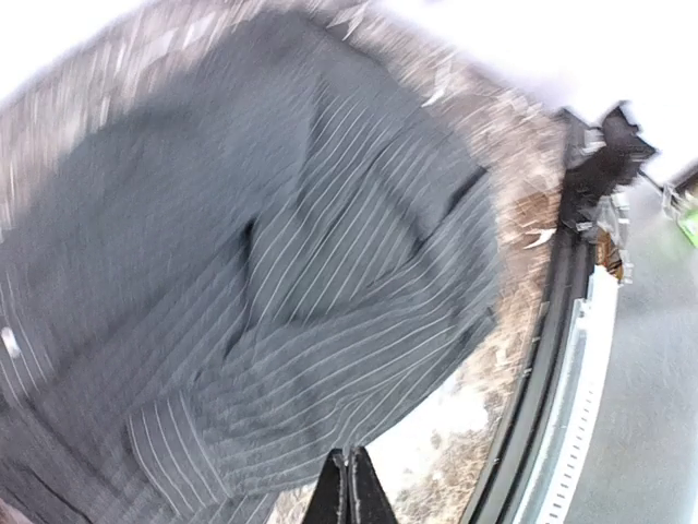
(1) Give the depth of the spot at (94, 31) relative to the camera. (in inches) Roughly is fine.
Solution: roughly 17in
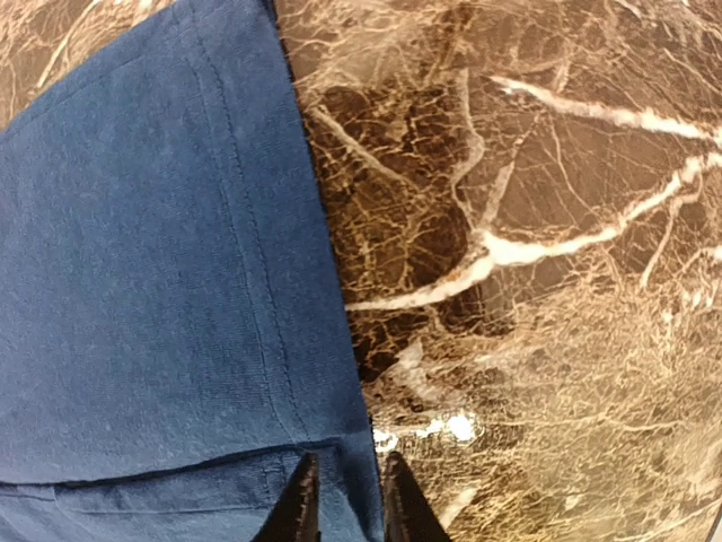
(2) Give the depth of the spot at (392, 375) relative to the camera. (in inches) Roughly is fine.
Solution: roughly 4in
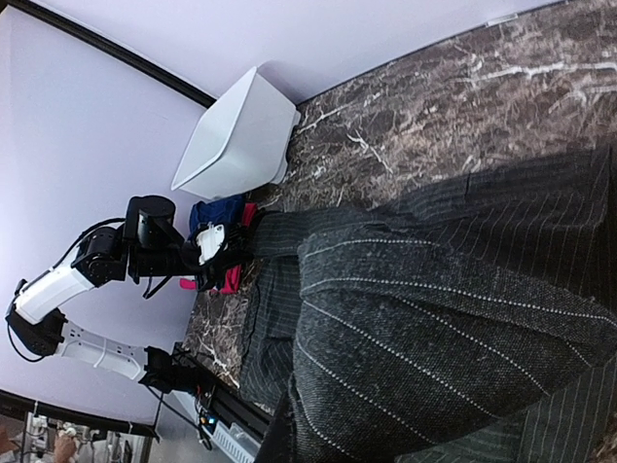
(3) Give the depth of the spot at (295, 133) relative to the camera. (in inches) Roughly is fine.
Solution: roughly 32in
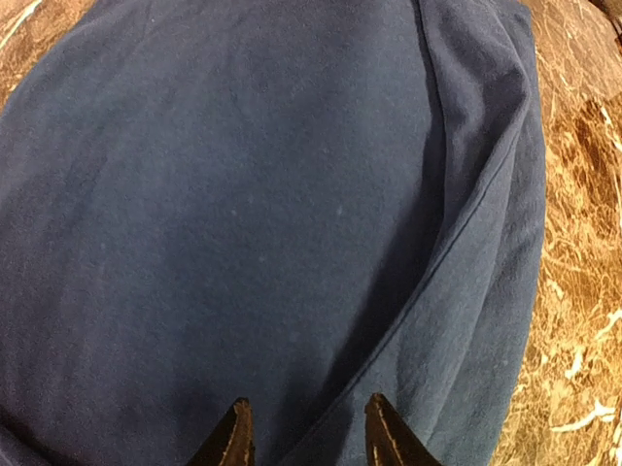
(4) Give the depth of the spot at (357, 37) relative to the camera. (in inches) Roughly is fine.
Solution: roughly 6in
